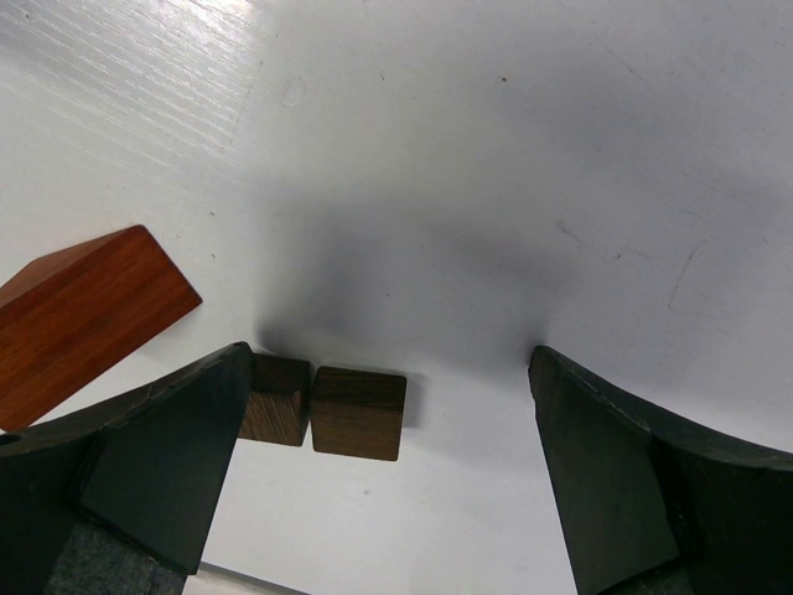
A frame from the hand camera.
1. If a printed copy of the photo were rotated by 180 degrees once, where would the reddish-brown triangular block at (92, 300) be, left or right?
right
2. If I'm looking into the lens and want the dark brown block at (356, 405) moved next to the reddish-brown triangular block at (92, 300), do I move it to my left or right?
right
